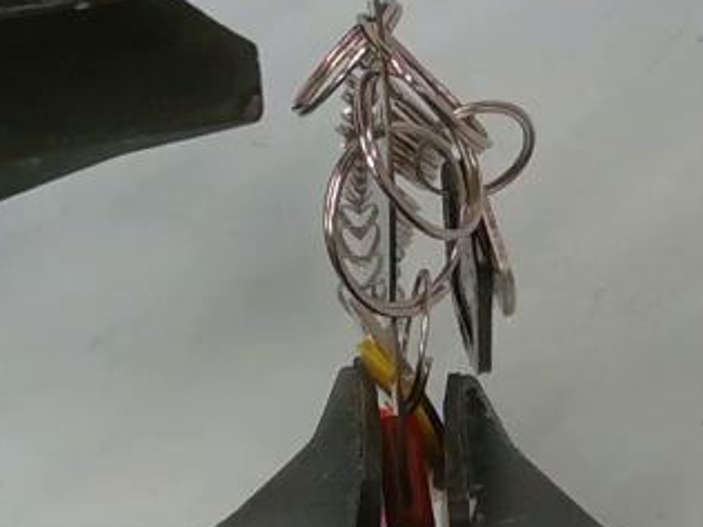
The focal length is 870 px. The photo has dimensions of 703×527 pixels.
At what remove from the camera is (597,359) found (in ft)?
1.063

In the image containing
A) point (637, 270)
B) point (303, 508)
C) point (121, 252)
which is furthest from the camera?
point (121, 252)

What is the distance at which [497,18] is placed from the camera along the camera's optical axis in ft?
1.474

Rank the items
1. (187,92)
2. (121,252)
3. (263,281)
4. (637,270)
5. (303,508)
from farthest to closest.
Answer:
(121,252) → (263,281) → (637,270) → (187,92) → (303,508)

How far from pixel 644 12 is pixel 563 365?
205 millimetres

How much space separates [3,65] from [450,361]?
0.691 feet

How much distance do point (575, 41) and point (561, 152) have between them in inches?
2.91

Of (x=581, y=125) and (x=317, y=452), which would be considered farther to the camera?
(x=581, y=125)

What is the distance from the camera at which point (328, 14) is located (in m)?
0.482

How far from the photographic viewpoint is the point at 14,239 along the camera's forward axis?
43.8 cm

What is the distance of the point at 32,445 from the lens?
0.364 meters

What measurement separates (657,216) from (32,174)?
0.267 meters

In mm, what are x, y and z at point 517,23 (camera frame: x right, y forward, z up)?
(85, 443, 123)

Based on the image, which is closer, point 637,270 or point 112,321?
point 637,270

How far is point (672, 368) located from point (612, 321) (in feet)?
0.098

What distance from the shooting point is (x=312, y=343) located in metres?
0.359

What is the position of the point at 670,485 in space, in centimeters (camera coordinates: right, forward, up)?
(11.0, 28.9, -7.7)

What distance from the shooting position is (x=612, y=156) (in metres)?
0.379

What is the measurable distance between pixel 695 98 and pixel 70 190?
30.5 centimetres

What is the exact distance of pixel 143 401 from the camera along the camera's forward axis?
0.363 metres

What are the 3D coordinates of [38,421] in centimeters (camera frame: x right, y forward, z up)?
(-12.9, 37.0, -6.6)

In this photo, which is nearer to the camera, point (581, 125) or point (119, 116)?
point (119, 116)

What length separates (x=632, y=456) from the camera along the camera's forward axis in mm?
299
